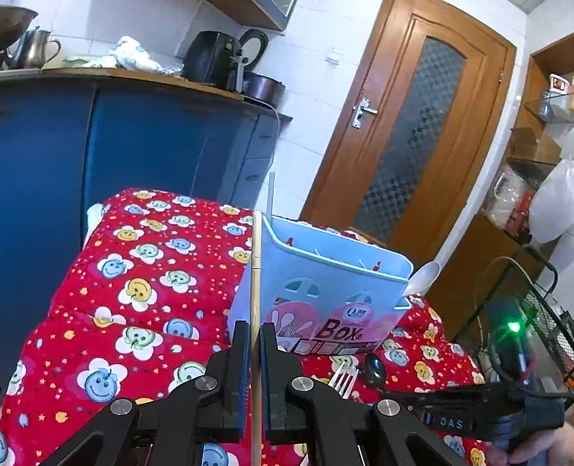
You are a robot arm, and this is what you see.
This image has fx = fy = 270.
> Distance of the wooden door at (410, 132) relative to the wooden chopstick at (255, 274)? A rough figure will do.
1.51 meters.
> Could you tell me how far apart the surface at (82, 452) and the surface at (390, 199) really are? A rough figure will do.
1.61 meters.
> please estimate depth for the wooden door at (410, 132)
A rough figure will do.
1.34 meters.
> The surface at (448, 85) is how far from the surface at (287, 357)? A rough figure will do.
1.68 meters.
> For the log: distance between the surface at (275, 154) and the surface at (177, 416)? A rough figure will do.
1.64 meters.
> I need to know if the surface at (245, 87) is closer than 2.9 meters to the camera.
Yes.
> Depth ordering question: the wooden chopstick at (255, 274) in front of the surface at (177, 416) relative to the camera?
No.
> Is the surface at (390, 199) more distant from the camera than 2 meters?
No.
